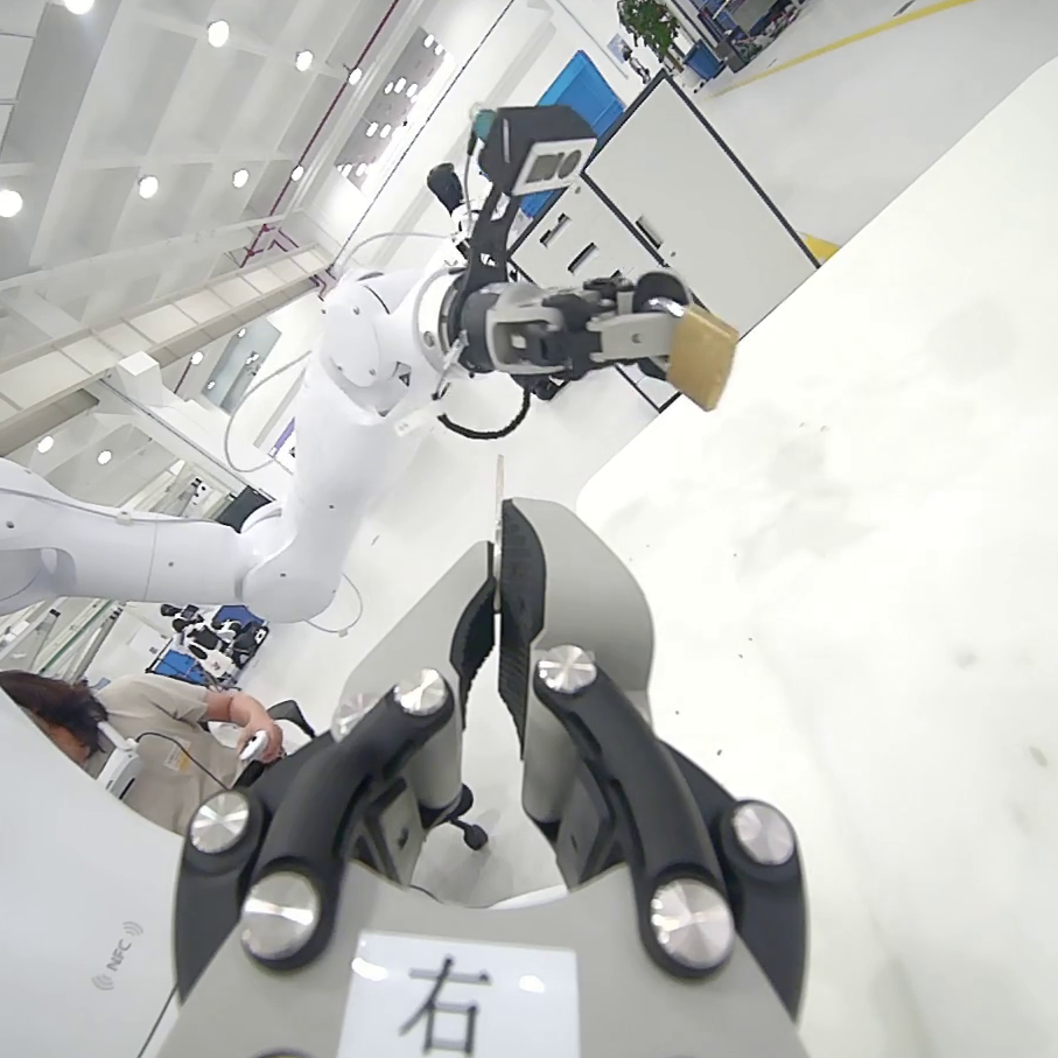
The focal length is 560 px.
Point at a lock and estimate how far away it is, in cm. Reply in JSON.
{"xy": [706, 352], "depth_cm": 26.6}
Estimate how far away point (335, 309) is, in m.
0.420
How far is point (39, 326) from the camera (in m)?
3.997
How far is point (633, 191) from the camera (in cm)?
169.8
